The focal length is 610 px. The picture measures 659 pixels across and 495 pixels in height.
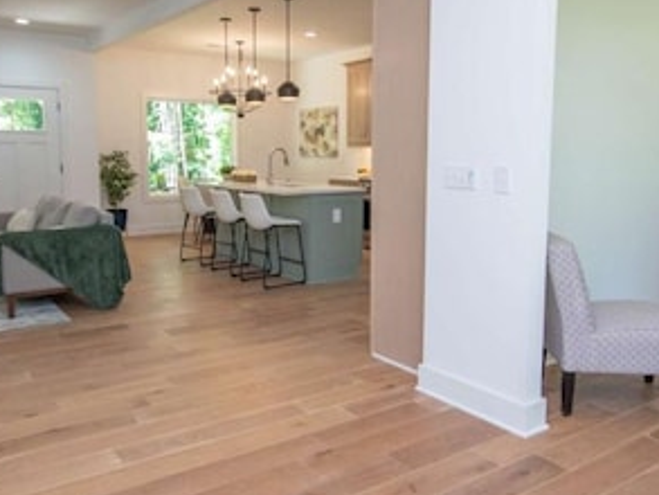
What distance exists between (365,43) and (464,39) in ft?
19.0

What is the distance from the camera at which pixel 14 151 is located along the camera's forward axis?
7.63 m

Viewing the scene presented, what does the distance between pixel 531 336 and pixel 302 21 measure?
5.25m

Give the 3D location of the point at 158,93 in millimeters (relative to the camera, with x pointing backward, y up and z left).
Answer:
(-8834, 2290, 2524)

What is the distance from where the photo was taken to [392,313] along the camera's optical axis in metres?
3.64

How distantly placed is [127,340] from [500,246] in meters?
2.60

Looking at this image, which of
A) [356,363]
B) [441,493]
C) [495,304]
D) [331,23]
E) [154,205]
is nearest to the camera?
[441,493]

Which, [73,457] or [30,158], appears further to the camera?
[30,158]

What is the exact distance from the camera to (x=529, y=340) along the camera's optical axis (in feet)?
8.99

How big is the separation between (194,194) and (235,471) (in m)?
4.44

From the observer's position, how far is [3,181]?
763 centimetres

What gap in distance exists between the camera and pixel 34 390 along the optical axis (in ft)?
10.8

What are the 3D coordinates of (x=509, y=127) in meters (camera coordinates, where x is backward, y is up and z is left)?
(-2.66, 0.54, -0.79)

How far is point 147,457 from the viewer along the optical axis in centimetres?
260

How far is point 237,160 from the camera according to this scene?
9.66 m

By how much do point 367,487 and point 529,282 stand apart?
1.09m

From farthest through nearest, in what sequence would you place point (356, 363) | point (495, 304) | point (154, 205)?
point (154, 205)
point (356, 363)
point (495, 304)

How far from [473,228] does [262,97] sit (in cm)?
485

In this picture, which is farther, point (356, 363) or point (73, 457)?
point (356, 363)

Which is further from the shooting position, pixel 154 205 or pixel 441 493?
pixel 154 205

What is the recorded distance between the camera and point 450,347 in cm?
310

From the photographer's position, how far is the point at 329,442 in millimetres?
2724

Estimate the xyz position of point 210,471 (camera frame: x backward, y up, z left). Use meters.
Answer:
(-2.49, -0.87, 0.47)
